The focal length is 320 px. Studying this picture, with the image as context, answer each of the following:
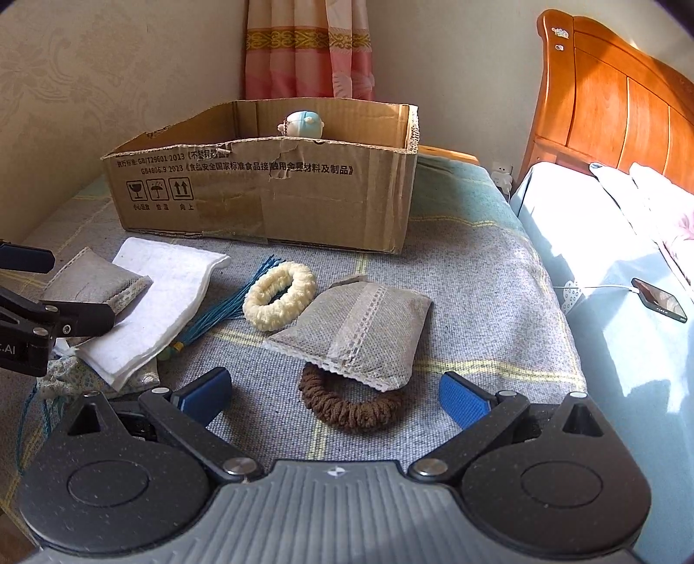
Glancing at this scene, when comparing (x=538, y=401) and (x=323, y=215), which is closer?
(x=538, y=401)

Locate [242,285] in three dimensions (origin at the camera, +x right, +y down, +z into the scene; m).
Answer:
(-0.061, -0.008, 0.201)

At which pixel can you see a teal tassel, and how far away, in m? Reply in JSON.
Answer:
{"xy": [234, 304], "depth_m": 0.182}

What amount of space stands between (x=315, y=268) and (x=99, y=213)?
0.27 meters

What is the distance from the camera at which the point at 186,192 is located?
0.21 meters

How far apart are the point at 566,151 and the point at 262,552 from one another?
122.5 centimetres

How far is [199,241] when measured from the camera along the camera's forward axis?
23.8 centimetres

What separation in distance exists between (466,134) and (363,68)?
1.619 ft

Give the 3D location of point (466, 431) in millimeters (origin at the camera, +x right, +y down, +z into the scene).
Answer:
(33, 34, 73)

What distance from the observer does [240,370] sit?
0.511ft

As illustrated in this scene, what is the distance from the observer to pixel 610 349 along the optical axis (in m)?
0.41

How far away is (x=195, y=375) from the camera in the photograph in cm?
15.0

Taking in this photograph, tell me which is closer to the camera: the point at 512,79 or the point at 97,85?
the point at 97,85

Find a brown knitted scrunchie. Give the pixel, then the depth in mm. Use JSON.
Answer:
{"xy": [347, 410], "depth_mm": 126}

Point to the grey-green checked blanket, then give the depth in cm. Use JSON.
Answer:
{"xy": [469, 278], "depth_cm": 21.1}

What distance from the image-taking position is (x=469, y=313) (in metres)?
0.19

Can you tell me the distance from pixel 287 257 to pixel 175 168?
0.348ft

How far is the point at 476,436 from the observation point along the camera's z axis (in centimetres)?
7.1

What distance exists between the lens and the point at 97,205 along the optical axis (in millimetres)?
297

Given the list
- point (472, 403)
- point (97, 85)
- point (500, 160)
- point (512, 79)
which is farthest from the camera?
point (500, 160)
